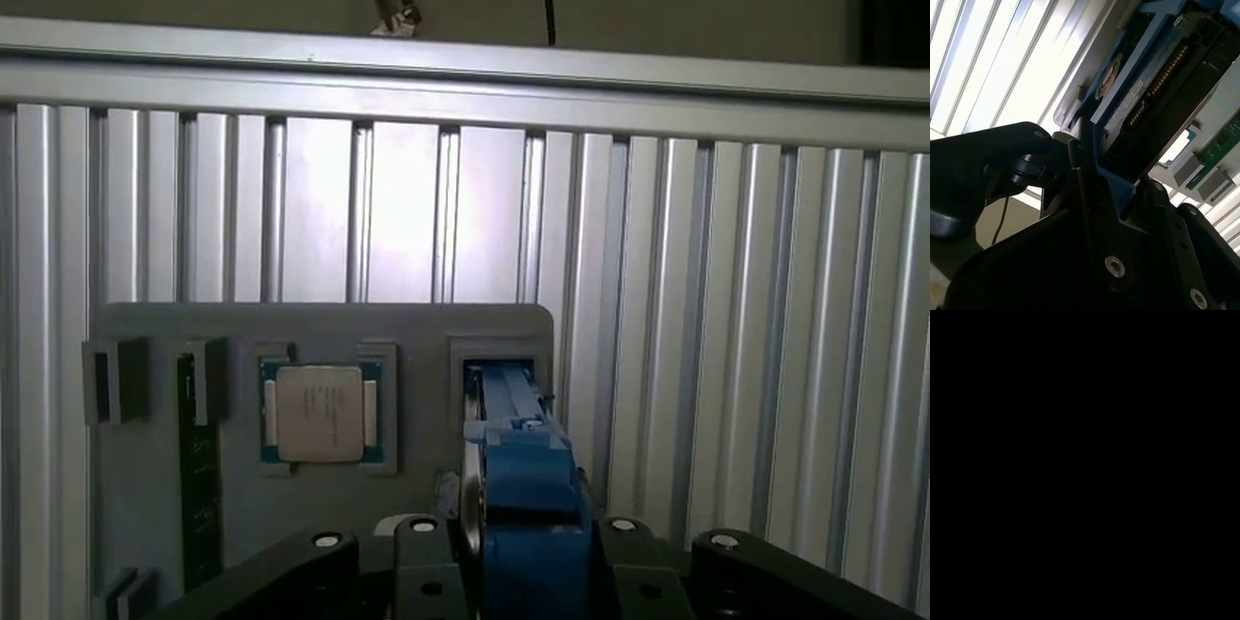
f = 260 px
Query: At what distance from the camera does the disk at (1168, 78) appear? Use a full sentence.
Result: The distance from the camera to the disk at (1168, 78) is 4.1 in.
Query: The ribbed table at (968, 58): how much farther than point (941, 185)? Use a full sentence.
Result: The additional distance from the camera to the ribbed table at (968, 58), beyond point (941, 185), is 6.7 in.
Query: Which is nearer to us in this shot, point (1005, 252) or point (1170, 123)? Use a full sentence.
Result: Of point (1005, 252) and point (1170, 123), nearest the camera position is point (1005, 252).
